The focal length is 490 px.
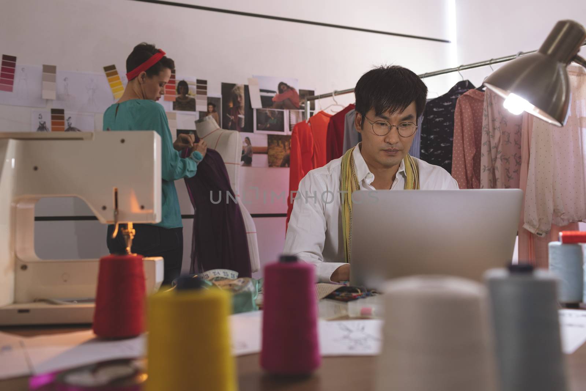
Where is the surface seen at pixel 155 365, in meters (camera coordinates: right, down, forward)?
(-0.13, 0.16, 0.47)

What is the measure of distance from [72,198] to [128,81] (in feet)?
2.58

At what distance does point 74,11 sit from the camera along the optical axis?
289 centimetres

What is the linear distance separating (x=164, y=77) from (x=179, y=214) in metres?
0.69

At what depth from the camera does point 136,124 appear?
89.3 inches

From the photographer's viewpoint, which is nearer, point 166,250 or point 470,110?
point 166,250

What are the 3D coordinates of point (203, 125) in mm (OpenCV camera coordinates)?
(-574, -449, 3102)

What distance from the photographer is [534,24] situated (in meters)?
3.08

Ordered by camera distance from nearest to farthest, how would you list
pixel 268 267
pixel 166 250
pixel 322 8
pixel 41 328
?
1. pixel 268 267
2. pixel 41 328
3. pixel 166 250
4. pixel 322 8

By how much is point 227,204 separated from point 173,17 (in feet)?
4.25

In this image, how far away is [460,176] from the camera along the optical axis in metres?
2.88

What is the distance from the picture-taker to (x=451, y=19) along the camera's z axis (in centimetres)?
396

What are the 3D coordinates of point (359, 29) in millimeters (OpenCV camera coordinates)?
(500, -1249, 3658)

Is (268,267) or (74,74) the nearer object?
(268,267)

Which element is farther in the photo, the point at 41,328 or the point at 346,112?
the point at 346,112

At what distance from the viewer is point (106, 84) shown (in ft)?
9.66

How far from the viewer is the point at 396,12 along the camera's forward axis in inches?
149

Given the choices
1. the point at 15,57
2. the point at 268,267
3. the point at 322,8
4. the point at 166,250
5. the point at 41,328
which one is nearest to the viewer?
the point at 268,267

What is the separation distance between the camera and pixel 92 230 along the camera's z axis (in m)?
2.89

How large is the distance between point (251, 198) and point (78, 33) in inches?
57.6

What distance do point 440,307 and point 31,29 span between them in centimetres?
308

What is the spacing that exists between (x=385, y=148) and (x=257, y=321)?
1.21m

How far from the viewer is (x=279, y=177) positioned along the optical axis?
341cm
